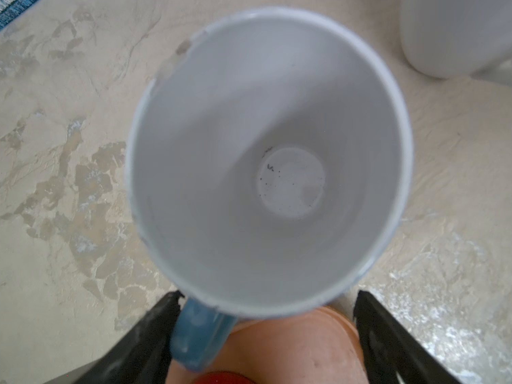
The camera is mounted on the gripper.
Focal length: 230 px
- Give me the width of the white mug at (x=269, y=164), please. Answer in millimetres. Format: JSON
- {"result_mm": 79}
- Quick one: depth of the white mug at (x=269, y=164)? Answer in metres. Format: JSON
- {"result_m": 0.168}
